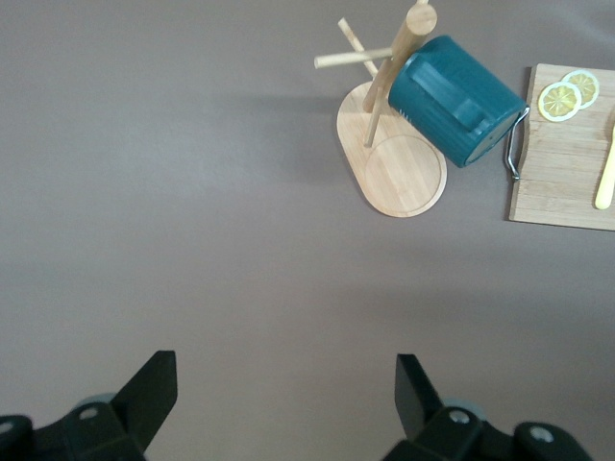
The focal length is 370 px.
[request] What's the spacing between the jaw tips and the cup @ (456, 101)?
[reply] 260 mm
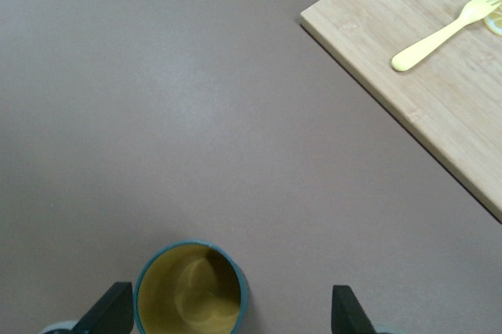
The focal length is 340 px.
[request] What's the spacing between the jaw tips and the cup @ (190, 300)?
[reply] 189 mm
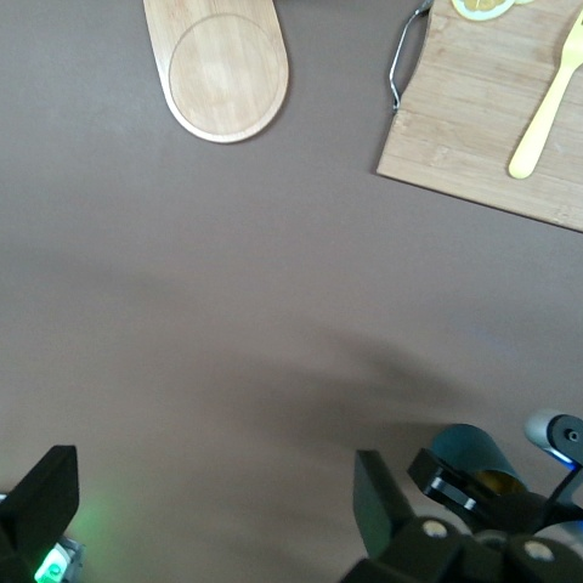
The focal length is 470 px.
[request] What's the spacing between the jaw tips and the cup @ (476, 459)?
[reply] 406 mm
